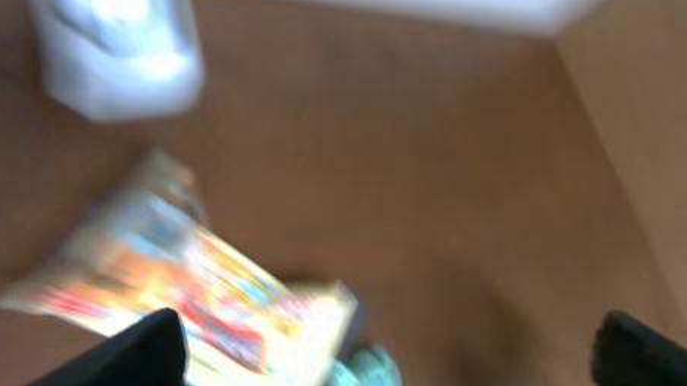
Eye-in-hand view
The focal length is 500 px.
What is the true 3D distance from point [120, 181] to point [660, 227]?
It's about 83.2cm.

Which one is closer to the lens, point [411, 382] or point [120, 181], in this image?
I'd say point [120, 181].

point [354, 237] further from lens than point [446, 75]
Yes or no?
no

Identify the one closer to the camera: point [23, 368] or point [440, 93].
Should be point [23, 368].

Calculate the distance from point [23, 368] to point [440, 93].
53.0cm

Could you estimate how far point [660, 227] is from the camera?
81.0cm or so.

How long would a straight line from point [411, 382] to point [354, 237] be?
It's about 14.8cm.

